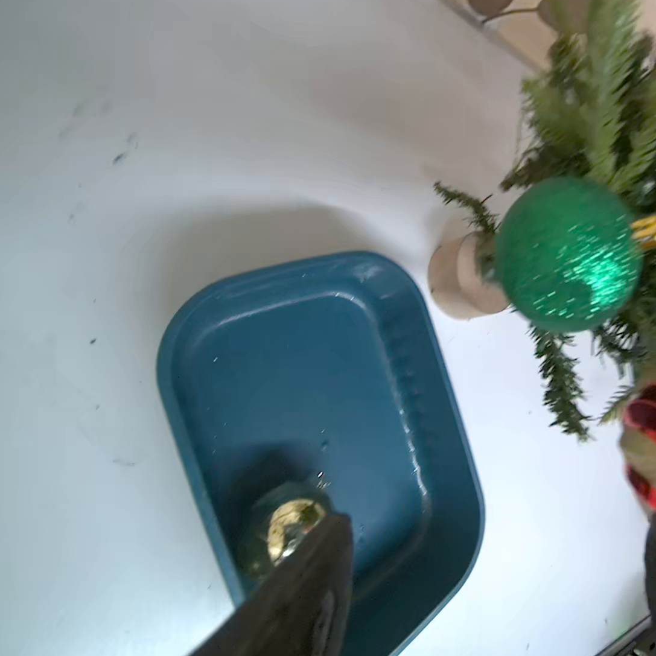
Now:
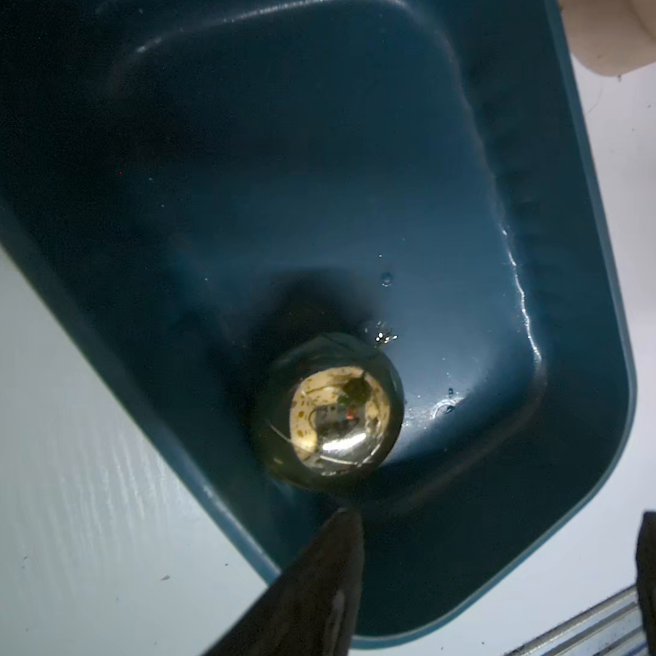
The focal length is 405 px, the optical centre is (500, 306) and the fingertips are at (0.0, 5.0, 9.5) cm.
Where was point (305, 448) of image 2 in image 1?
[274, 553]
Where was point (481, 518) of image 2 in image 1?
[385, 618]
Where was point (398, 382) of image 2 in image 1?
[333, 510]
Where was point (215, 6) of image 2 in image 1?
[252, 304]
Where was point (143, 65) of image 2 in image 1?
[210, 334]
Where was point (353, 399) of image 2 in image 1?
[307, 519]
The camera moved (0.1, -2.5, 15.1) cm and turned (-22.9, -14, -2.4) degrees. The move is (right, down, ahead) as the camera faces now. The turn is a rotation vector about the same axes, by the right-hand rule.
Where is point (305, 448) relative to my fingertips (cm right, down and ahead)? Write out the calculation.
Match in image 1: (274, 553)
Lens distortion: small
With the camera's turn undone = (274, 553) rotated by (22.9, 14, 2.4) degrees = (406, 349)
Parallax in x = 406 - 305 = 101 px
Pixels from centre = 406 - 500 = -94 px
Depth = (focal length * move right - pixels from centre * move ahead) / parallax = (405 * 0.1 - (-94) * 15.1) / 101 = (40.5 - (-1419.4)) / 101 = 1459.9 / 101 = 14.5 cm
Right of the camera ~ -7.0 cm
Down from the camera ~ 4.8 cm
Offset = (right, down, depth) - fingertips = (-7.0, 4.8, 14.5) - (0.0, 5.0, 9.5) = (-7.0, -0.2, 5.0) cm
Between the fingers? no
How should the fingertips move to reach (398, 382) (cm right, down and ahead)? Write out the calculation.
Match in image 1: (333, 510)
Lens distortion: small, but non-square pixels can throw off triangulation
Depth by eye ~ 16.9 cm
Right of the camera ~ -4.3 cm
Down from the camera ~ 3.0 cm
Offset = (right, down, depth) - fingertips = (-4.3, 3.0, 16.9) - (0.0, 5.0, 9.5) = (-4.3, -2.0, 7.4) cm
Between the fingers? no
